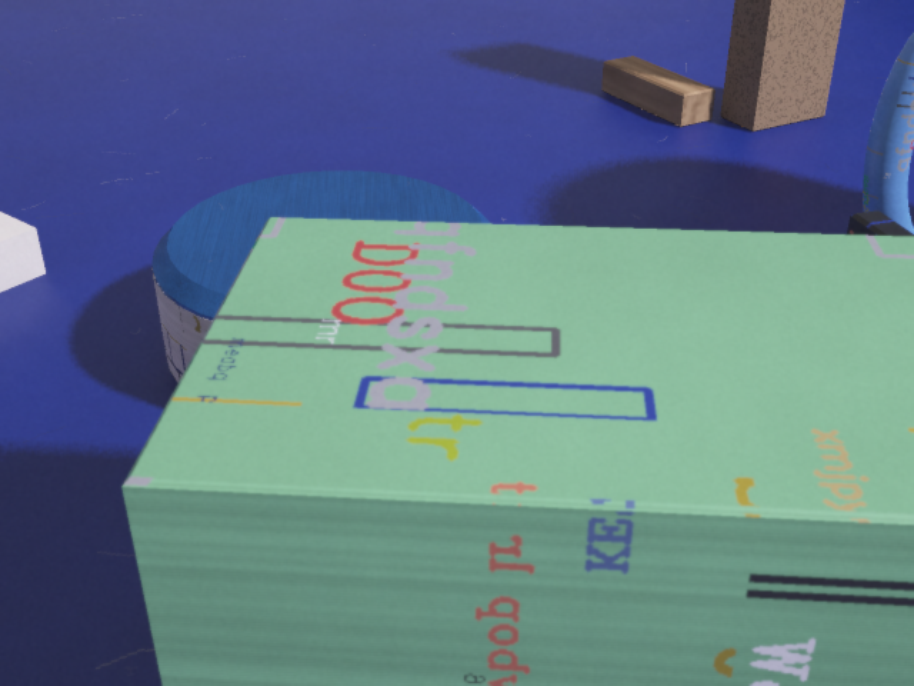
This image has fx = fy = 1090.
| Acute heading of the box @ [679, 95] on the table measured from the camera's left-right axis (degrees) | 60 |
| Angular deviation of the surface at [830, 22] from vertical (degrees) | 0 |
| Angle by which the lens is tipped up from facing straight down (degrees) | 59 |
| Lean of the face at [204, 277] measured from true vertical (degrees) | 89 |
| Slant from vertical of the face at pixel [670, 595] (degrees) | 0 |
